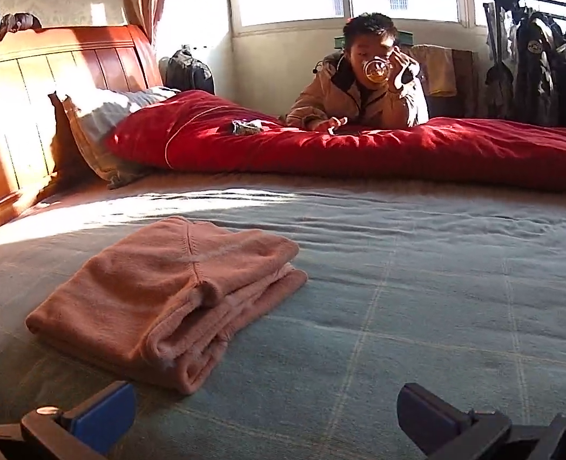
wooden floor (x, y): Wooden floor not visible.
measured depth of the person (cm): 113.5
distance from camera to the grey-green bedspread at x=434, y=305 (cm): 36.0
